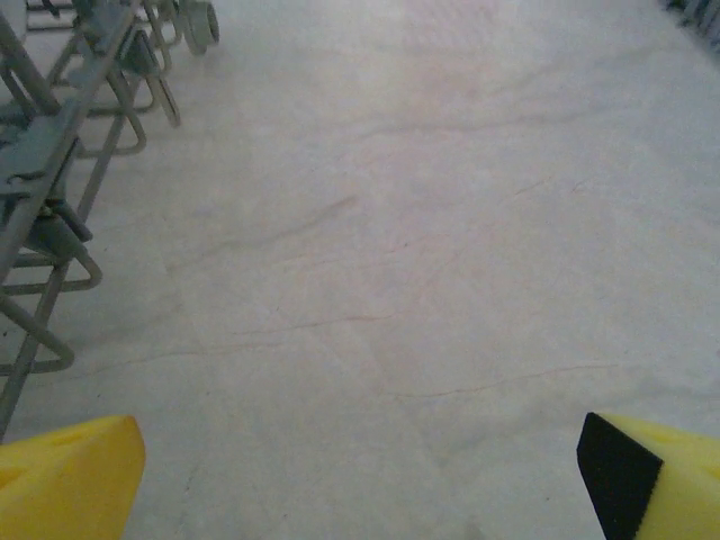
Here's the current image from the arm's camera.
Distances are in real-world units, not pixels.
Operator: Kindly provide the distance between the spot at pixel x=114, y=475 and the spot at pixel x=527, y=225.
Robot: A string stretched from the spot at pixel x=114, y=475 to the spot at pixel x=527, y=225 would measure 18.8 centimeters.
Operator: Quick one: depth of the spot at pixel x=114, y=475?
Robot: From where the picture was taken, the spot at pixel x=114, y=475 is about 8.4 centimeters away.
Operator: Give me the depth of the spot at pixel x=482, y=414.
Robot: As far as I can tell, the spot at pixel x=482, y=414 is 15.5 centimeters from the camera.
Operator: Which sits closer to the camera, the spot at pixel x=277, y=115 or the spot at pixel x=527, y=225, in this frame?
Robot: Of the spot at pixel x=277, y=115 and the spot at pixel x=527, y=225, the camera is closer to the spot at pixel x=527, y=225.
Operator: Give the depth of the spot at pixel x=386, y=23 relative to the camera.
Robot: The range from the camera to the spot at pixel x=386, y=23 is 33.2 centimeters.
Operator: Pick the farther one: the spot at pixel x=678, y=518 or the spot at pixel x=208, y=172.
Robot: Of the pair the spot at pixel x=678, y=518 and the spot at pixel x=208, y=172, the one farther out is the spot at pixel x=208, y=172.
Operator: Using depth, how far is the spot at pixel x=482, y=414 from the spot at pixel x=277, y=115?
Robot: The estimated distance from the spot at pixel x=277, y=115 to the spot at pixel x=482, y=414 is 20.2 centimeters.
